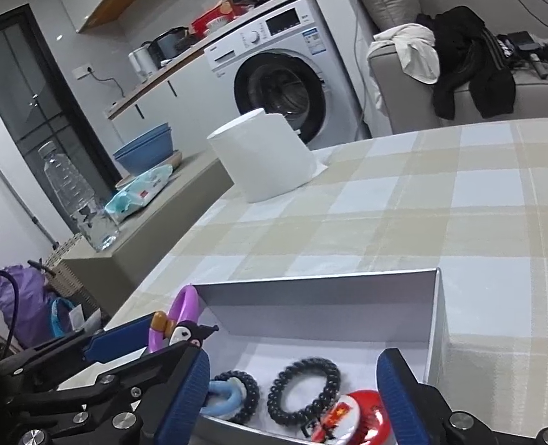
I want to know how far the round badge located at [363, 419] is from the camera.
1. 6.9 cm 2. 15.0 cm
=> 2.
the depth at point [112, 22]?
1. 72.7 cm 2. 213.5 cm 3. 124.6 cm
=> 2.
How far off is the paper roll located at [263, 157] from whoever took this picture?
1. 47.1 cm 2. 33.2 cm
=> 1.
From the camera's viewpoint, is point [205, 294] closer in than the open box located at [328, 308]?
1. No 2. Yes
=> 1.
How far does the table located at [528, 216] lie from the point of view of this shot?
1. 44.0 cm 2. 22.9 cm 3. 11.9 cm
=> 2.
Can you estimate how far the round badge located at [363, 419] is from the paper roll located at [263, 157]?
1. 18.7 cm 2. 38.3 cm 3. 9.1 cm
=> 2.
